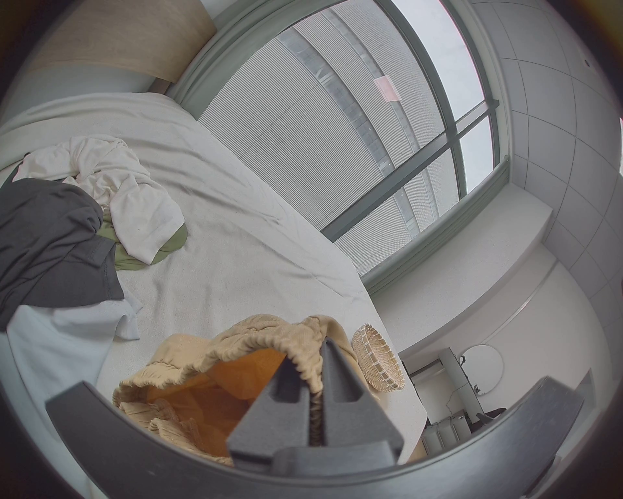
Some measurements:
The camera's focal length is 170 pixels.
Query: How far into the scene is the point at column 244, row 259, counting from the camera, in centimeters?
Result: It's 40.2 centimeters away.
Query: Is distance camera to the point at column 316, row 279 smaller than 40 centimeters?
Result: nope
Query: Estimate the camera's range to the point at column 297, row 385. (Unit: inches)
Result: 2.0 inches from the camera.
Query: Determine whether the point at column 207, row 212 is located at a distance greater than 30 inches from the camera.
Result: nope
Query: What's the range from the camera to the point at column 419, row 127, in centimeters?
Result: I'd say 109.9 centimeters.
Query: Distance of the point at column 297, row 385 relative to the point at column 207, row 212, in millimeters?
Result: Looks like 448 millimeters.
